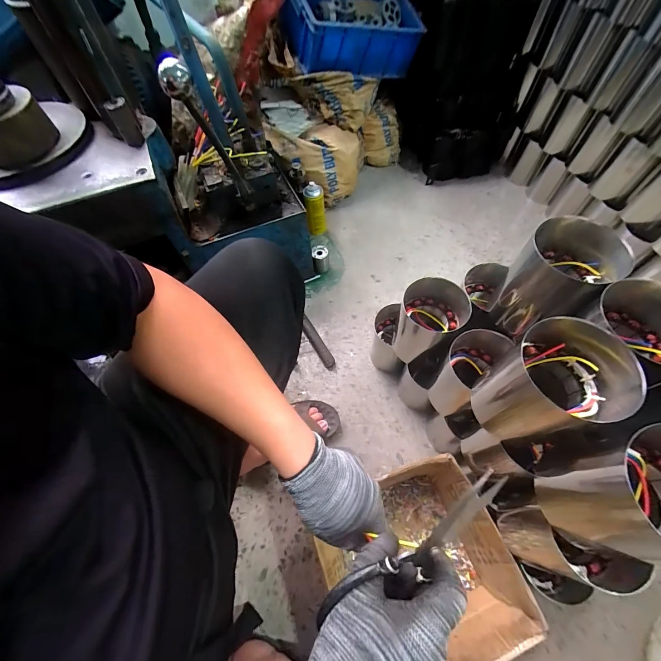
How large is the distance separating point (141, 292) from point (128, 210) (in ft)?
1.42

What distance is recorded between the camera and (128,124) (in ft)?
1.97

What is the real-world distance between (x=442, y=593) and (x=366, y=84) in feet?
4.20

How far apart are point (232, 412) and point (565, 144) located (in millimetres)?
1291

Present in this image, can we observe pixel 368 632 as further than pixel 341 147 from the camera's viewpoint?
No

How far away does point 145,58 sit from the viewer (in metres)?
0.89

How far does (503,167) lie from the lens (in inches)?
49.25

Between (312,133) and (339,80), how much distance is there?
0.17 meters

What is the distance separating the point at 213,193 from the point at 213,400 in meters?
0.56

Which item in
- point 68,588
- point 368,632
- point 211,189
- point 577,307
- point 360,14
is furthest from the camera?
point 360,14

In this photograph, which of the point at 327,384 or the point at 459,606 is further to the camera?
the point at 327,384

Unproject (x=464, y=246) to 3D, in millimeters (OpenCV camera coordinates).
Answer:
(449, -281, 1051)

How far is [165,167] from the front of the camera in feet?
2.30

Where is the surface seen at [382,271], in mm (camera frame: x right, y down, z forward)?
(167, -189, 1006)

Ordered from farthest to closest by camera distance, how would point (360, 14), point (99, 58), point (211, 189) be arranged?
point (360, 14) → point (211, 189) → point (99, 58)

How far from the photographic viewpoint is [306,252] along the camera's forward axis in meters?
0.91

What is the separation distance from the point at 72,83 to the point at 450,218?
1058mm

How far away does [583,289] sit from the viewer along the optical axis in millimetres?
413

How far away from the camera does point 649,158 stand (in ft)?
2.64

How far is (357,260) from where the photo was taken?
1.04 m

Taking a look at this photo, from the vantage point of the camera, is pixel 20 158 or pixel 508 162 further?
pixel 508 162

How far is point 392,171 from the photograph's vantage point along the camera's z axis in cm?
127.3

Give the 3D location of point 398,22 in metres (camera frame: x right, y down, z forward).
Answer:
(0.226, -1.019, 1.036)
